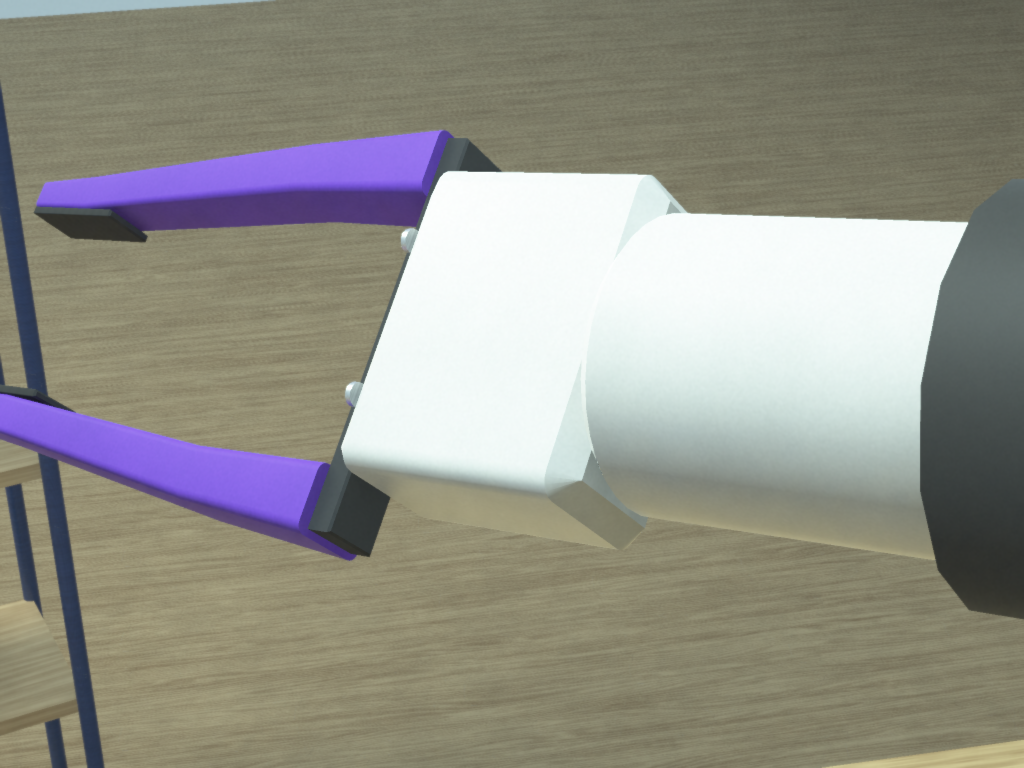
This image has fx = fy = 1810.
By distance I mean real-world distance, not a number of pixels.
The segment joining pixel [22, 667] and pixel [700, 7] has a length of 3.27 m.
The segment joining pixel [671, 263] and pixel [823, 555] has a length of 1.91 m.
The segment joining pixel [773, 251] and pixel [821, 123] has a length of 3.44 m.
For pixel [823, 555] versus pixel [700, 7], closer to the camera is pixel [823, 555].
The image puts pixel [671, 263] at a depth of 0.31 m.
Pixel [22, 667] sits 1.58 m from the camera.
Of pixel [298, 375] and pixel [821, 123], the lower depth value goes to pixel [298, 375].
